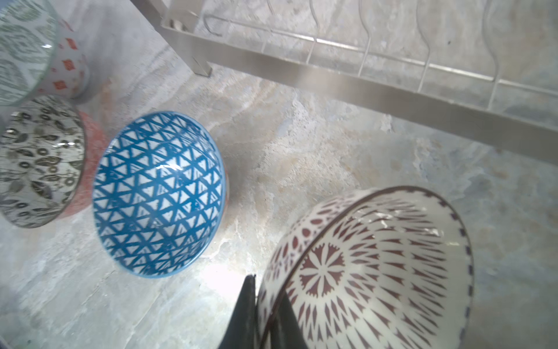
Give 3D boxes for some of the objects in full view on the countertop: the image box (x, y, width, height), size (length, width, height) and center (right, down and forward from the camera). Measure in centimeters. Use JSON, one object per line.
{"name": "blue patterned bowl", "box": [92, 111, 135, 167], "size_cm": [11.7, 10.0, 5.3], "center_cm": [-10.1, 1.5, 17.3]}

